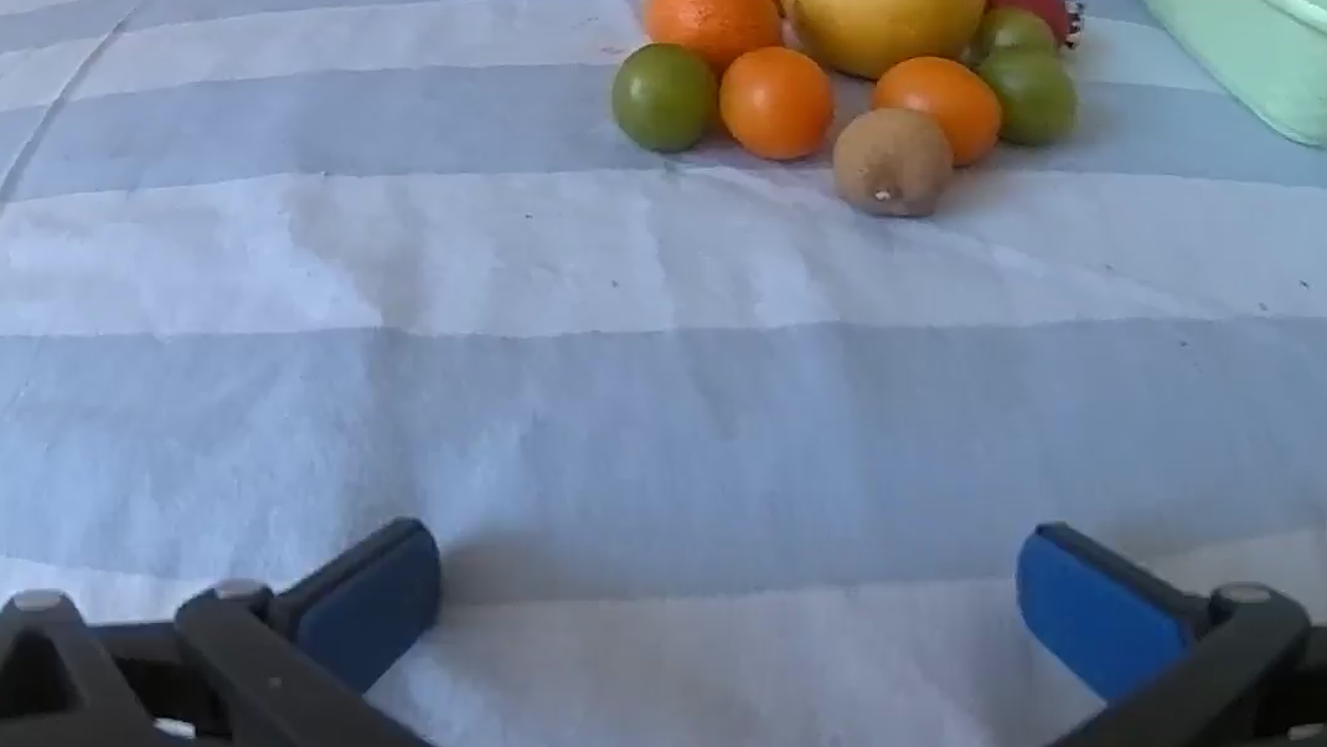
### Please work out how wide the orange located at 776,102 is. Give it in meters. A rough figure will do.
0.03 metres

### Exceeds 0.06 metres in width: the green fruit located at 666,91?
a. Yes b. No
b

